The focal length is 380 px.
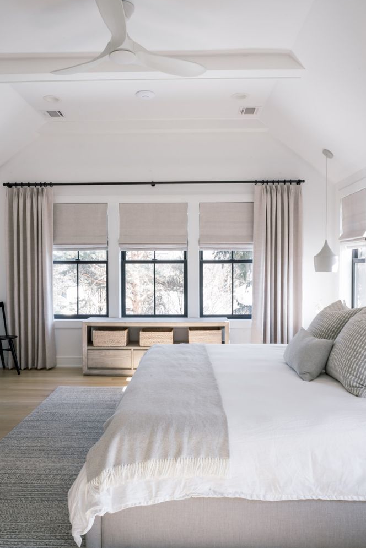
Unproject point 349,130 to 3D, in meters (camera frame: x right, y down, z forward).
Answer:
(1.49, -1.28, 3.45)

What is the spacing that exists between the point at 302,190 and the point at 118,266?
2472mm

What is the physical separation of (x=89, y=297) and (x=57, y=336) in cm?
63

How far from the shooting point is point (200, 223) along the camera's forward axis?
4.78 meters

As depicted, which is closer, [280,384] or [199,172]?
[280,384]

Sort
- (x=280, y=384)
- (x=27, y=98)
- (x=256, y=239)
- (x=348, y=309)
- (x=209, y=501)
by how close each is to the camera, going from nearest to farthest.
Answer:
1. (x=209, y=501)
2. (x=280, y=384)
3. (x=348, y=309)
4. (x=27, y=98)
5. (x=256, y=239)

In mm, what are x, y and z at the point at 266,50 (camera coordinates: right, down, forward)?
(666, -1782, 3068)

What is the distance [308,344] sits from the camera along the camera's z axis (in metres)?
2.47

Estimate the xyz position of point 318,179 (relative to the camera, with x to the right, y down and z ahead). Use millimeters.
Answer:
(1659, -1151, 4690)

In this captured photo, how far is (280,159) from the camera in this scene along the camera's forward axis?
186 inches

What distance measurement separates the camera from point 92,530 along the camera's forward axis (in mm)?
1700

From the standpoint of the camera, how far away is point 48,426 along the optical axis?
307 centimetres

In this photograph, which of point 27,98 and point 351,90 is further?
point 27,98

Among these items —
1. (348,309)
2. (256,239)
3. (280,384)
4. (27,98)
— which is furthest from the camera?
(256,239)

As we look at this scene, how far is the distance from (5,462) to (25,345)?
2.39 metres

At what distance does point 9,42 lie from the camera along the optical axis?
289 cm

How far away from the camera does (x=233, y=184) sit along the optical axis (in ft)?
15.5

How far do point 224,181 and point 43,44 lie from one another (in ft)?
8.07

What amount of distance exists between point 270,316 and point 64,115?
3356 mm

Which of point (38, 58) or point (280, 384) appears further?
point (38, 58)

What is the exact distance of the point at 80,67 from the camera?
7.53 feet

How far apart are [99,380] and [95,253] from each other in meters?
1.63

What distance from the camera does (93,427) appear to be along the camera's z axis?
10.0 feet
